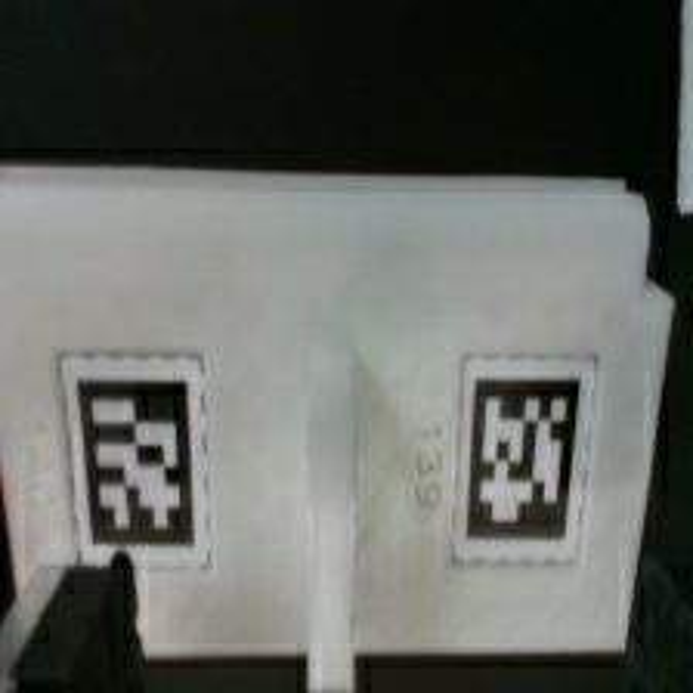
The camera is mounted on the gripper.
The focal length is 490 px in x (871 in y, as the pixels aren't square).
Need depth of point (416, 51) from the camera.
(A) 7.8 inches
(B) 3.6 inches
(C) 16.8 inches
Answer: (B) 3.6 inches
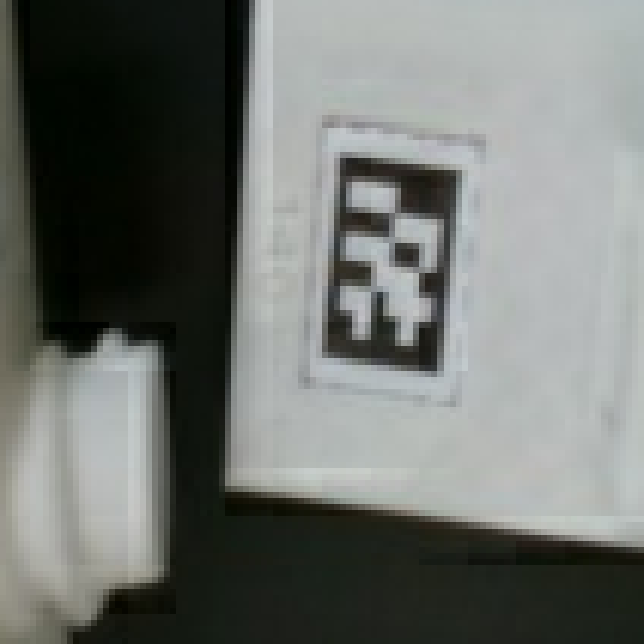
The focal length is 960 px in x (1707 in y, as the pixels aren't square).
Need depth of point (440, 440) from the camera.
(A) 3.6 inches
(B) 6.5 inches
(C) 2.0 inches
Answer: (B) 6.5 inches
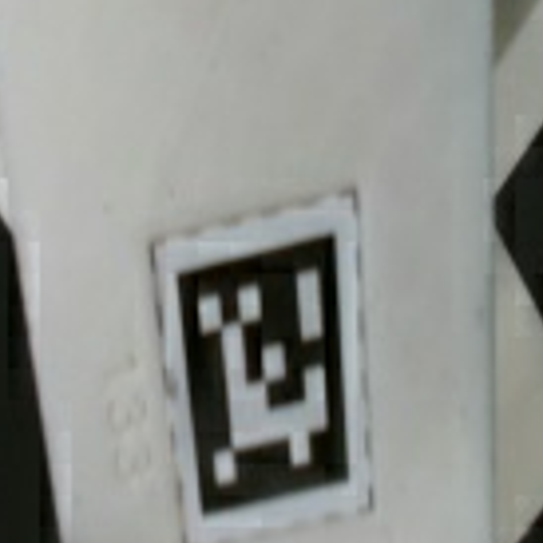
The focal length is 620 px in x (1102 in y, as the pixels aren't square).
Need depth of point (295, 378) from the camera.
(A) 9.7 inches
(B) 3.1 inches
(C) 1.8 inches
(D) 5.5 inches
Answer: (B) 3.1 inches
